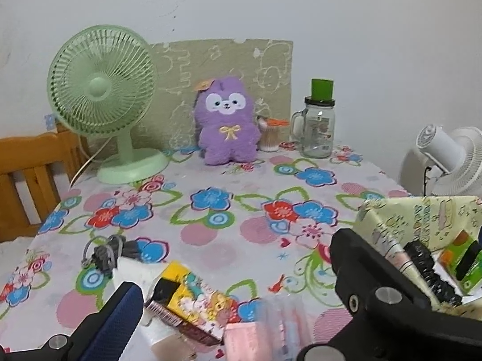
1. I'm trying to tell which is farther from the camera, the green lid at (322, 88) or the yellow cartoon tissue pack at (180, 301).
In this photo, of the green lid at (322, 88) and the yellow cartoon tissue pack at (180, 301), the more distant one is the green lid.
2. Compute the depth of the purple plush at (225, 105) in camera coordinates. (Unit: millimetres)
In this image, the depth of the purple plush at (225, 105) is roughly 585 millimetres.
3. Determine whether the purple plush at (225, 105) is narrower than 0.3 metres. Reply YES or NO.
YES
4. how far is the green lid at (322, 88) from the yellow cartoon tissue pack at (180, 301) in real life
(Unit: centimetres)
From the yellow cartoon tissue pack at (180, 301) to the green lid at (322, 88) it is 53.3 centimetres.
